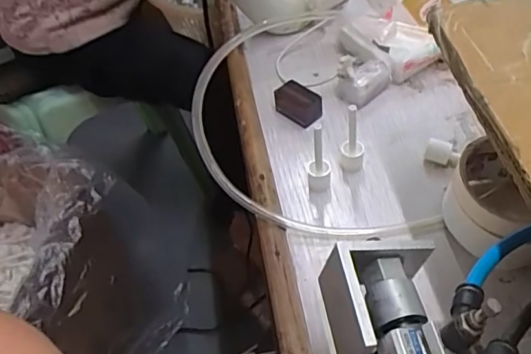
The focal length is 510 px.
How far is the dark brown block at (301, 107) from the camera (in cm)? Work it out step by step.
Edge pixels: (275, 90), (321, 118)
True span ≈ 4.8 cm
Apparent span = √((321 - 275)² + (118 - 90)²) = 54 px
Depth = focal length × true span / apparent span = 510 × 4.8 / 54 = 45.3 cm
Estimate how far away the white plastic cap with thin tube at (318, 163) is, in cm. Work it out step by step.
Edge pixels: (319, 123), (318, 193)
True span ≈ 5.5 cm
Apparent span = √((319 - 318)² + (193 - 123)²) = 70 px
Depth = focal length × true span / apparent span = 510 × 5.5 / 70 = 40.1 cm
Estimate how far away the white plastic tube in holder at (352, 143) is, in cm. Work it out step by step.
Edge pixels: (353, 104), (353, 173)
True span ≈ 5.5 cm
Apparent span = 173 - 104 = 69 px
Depth = focal length × true span / apparent span = 510 × 5.5 / 69 = 40.7 cm
